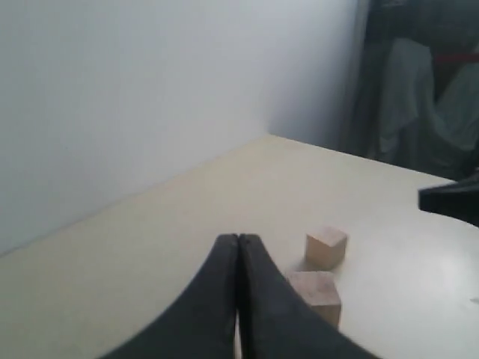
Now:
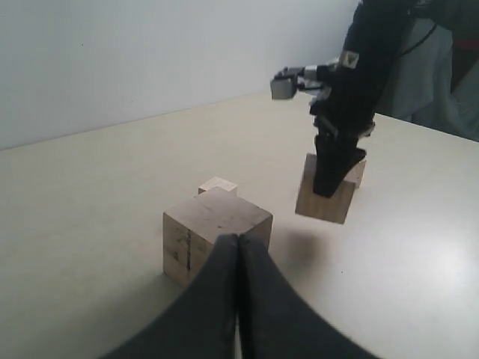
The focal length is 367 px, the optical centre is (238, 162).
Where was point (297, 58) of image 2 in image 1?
[279, 104]
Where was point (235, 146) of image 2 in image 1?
[225, 219]
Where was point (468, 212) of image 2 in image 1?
[455, 280]
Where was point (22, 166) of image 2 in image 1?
[19, 276]
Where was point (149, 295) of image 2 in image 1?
out of view
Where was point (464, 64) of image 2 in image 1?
[445, 77]
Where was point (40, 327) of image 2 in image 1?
out of view
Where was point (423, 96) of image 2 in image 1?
[408, 113]
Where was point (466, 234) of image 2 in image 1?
[453, 310]
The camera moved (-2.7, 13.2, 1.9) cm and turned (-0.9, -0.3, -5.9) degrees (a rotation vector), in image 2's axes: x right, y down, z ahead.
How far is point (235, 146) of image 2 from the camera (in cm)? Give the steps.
Same point in image 1: (225, 219)
Lens distortion: small
With the camera's turn undone = (225, 219) rotated by (0.9, 0.3, 5.9) degrees = (221, 212)
Parallax in y = 212 - 146 = 66 px
Pixels from centre = 212 - 162 = 50 px
Depth = (focal length * move down - pixels from centre * move ahead) / parallax = (367 * 13.2 - 50 * 1.9) / 66 = (4844.4 - 95) / 66 = 4749.4 / 66 = 72.0 cm
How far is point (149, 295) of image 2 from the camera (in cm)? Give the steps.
Same point in image 1: out of view, so can't triangulate
Depth ~ 37.6 cm
